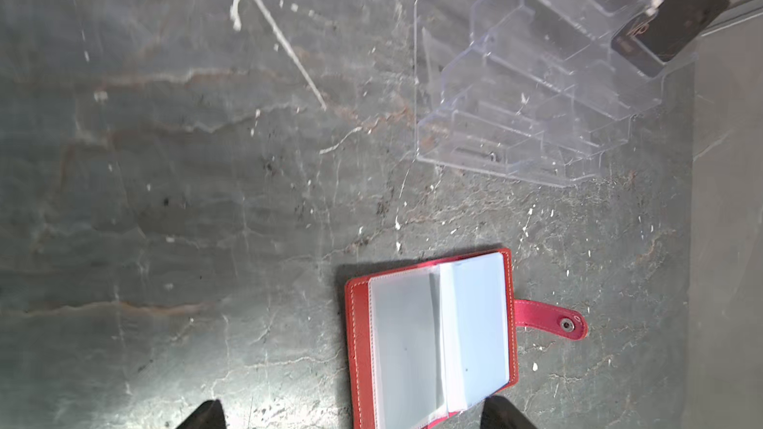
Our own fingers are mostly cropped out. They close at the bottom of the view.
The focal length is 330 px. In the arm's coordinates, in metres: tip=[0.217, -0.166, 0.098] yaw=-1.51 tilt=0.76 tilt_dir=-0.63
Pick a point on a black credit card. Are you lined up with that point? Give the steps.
Black credit card: pixel (688, 1)
Going straight down, the gripper lands at: (265, 358)
Error right in the image ~ 0.234 m
Error up in the image ~ 0.201 m
Image right, in the arm's axes = (cos(yaw), sin(yaw)) = (cos(-1.51), sin(-1.51)) = (0.061, -0.998)
Image up, in the arm's axes = (-sin(yaw), cos(yaw)) = (0.998, 0.061)
Move = error right * image right + error up * image up = 0.234 * (0.061, -0.998) + 0.201 * (0.998, 0.061) = (0.215, -0.221) m
Target = tip + move = (0.217, -0.166) + (0.215, -0.221) = (0.432, -0.387) m
Distance to move = sqrt(0.215**2 + (-0.221)**2) = 0.308 m
Lined up (within 0.02 m)? 0.308 >= 0.02, so no
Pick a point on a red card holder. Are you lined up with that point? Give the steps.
Red card holder: pixel (529, 314)
Going straight down, the gripper lands at: (265, 358)
Error right in the image ~ 0.211 m
Error up in the image ~ 0.007 m
Image right, in the arm's axes = (cos(yaw), sin(yaw)) = (cos(-1.51), sin(-1.51)) = (0.061, -0.998)
Image up, in the arm's axes = (-sin(yaw), cos(yaw)) = (0.998, 0.061)
Move = error right * image right + error up * image up = 0.211 * (0.061, -0.998) + 0.007 * (0.998, 0.061) = (0.020, -0.210) m
Target = tip + move = (0.217, -0.166) + (0.020, -0.210) = (0.237, -0.376) m
Distance to move = sqrt(0.020**2 + (-0.210)**2) = 0.211 m
Lined up (within 0.02 m)? 0.211 >= 0.02, so no
